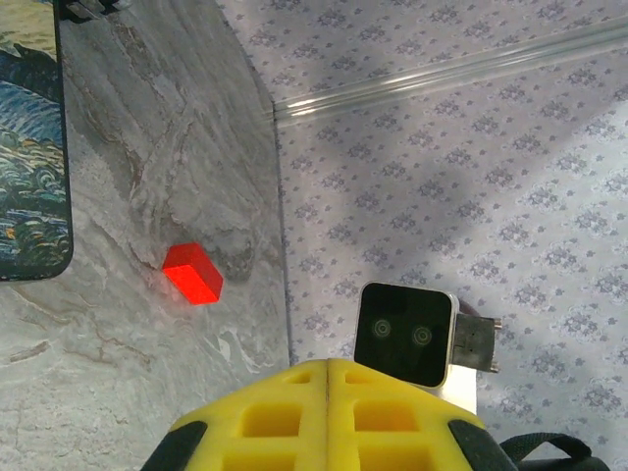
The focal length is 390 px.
Q: is point <221, 179> behind point <592, 450> depth-wise
Write 1 for yes and 0 for no.
A: 0
Q: How much depth separates point <464, 377> from point <558, 74>?
A: 0.595m
Q: point <346, 46> or point <542, 426> nearer to camera
A: Point <542, 426>
Q: what is distance of point <518, 240> to the camera
A: 0.698m
Q: Measure how far point <221, 179> and point <592, 450> are from each other.
A: 0.689m
